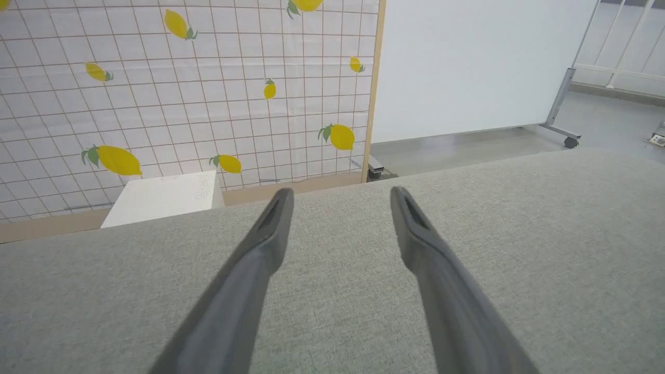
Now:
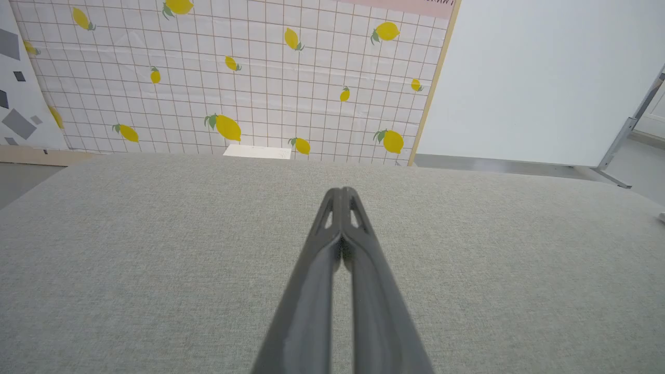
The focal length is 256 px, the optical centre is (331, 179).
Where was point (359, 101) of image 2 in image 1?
[290, 94]
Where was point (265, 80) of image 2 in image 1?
[153, 87]
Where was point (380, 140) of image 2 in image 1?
[327, 138]
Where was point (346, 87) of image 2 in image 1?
[269, 80]
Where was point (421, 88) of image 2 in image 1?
[362, 68]
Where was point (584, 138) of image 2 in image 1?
[530, 96]
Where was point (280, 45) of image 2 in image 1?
[163, 36]
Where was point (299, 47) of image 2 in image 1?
[190, 34]
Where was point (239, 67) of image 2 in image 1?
[110, 76]
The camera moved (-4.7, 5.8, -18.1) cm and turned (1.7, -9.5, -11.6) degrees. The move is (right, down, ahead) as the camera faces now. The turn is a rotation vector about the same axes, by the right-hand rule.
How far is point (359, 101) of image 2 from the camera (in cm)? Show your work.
Match in image 1: (290, 94)
Lens distortion: small
Without the rotation = (290, 94) rotated by (-1.7, 9.5, 11.6) degrees = (349, 101)
Parallax in x = 349 - 359 = -10 px
Pixels from centre = 349 - 331 = 18 px
Depth = (focal length × move right - pixels from centre × move ahead) / parallax = (256 × (-4.7) - 18 × (-18.1)) / (-10) = (-1203.2 - (-325.8)) / (-10) = -877.4 / (-10) = 87.7 cm
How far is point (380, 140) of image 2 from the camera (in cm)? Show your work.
Match in image 1: (327, 138)
Lens distortion: small
Without the rotation = (327, 138) rotated by (-1.7, 9.5, 11.6) degrees = (377, 150)
Parallax in y = 150 - 140 = 10 px
Pixels from centre = 150 - 179 = -29 px
Depth = (focal length × move down - pixels from centre × move ahead) / parallax = (256 × 5.8 - (-29) × (-18.1)) / 10 = (1484.8 - 524.9) / 10 = 959.9 / 10 = 96.0 cm
